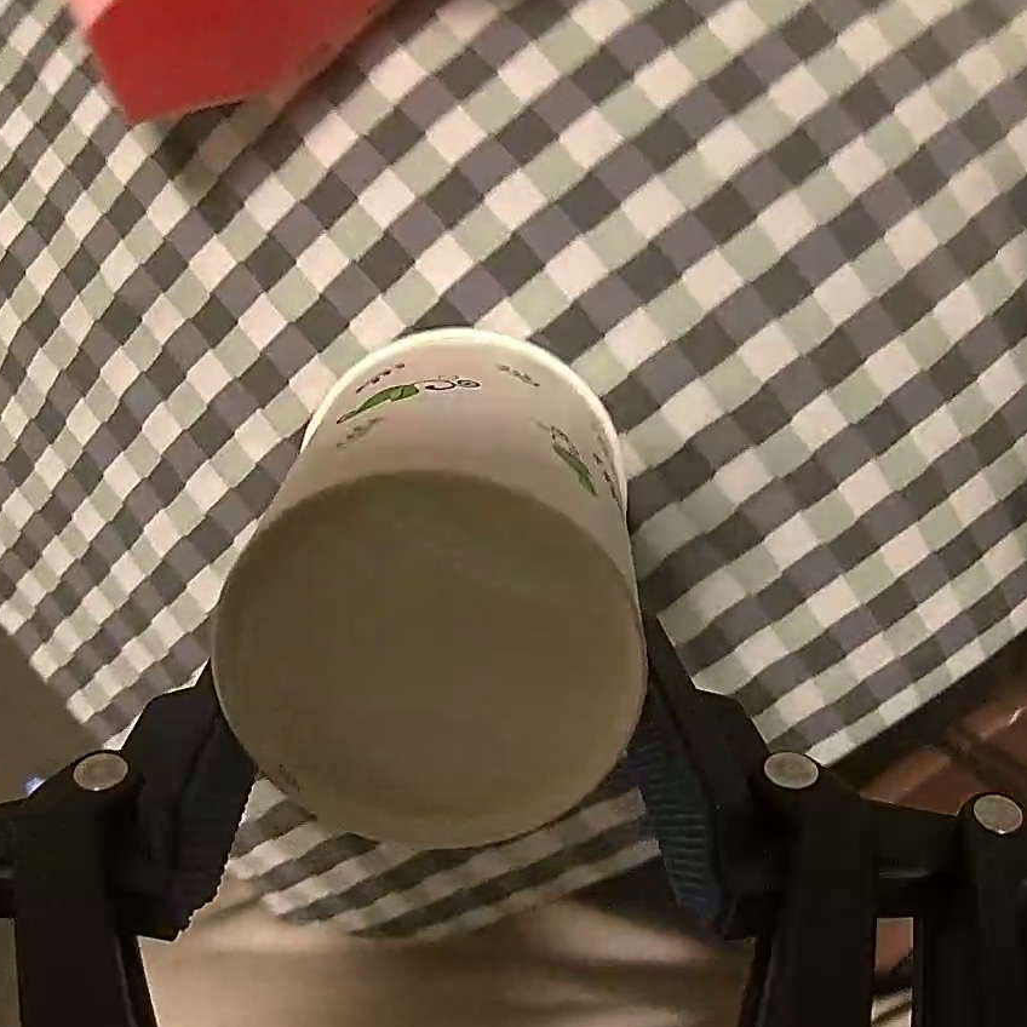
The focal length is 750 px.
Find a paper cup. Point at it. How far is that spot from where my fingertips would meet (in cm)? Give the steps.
Where the fingertips would meet: pixel (444, 634), depth ≈ 13.1 cm
Paper cup: pixel (428, 661), depth ≈ 8.1 cm
Forward = object depth - fingertip depth = 8.1 - 13.1 = -5.0 cm
Right of the fingertips ≈ -0.2 cm
Down from the fingertips ≈ -1.0 cm
Straight-line distance = sqrt(forward^2 + right^2 + down^2) = sqrt((-5.0)^2 + (-0.2)^2 + (-1.0)^2) = 5.1 cm
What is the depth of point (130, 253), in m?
0.168
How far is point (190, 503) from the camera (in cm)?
18.0
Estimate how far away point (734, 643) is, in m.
0.157
